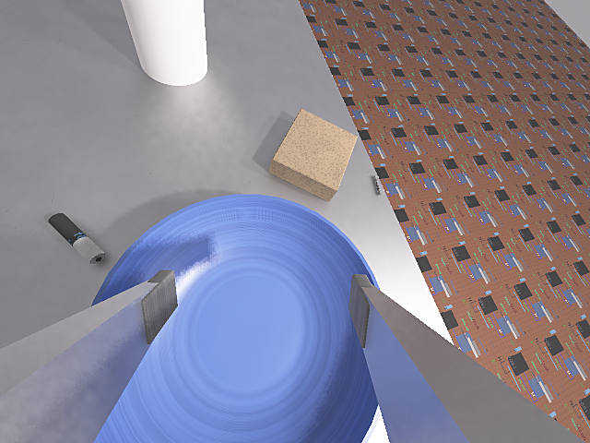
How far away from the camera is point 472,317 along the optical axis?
122.2 cm

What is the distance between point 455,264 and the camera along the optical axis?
4.336ft

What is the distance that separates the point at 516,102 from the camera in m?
2.120

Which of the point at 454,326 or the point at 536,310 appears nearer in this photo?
the point at 454,326

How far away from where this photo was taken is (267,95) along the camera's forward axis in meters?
0.295

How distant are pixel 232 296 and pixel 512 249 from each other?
1.787 metres

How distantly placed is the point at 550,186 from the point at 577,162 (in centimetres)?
49.7

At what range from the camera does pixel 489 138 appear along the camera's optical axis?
182.7 centimetres

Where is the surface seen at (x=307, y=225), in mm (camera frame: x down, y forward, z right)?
(3, 206, 10)

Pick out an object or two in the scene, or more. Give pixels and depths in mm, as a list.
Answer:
- mug (169,39): 228 mm
- box (313,155): 246 mm
- bowl (247,329): 190 mm
- battery (76,238): 181 mm
- bolt (377,185): 276 mm

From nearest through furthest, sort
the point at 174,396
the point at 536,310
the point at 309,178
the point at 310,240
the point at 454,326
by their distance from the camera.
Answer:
the point at 174,396 → the point at 310,240 → the point at 309,178 → the point at 454,326 → the point at 536,310

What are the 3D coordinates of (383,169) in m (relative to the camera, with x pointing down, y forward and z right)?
(-0.294, 1.467, 0.503)

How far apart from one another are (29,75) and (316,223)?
29.1 centimetres

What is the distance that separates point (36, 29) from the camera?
0.256 meters

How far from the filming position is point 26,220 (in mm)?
187

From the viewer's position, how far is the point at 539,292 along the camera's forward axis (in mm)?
1380

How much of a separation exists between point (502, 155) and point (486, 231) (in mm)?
698
